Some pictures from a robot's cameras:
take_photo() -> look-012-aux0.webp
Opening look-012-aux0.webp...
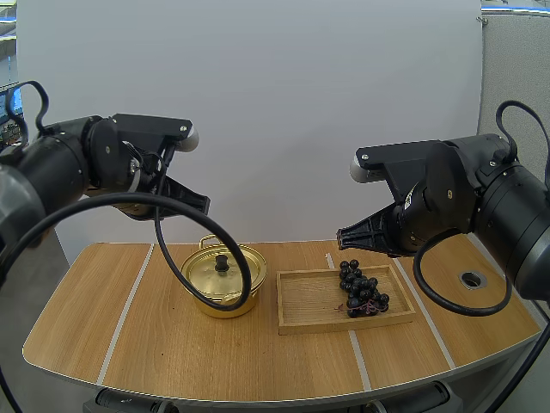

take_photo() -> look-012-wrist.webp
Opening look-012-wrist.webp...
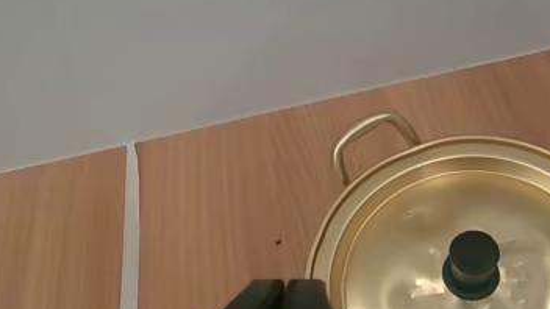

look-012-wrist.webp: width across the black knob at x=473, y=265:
2.5 centimeters
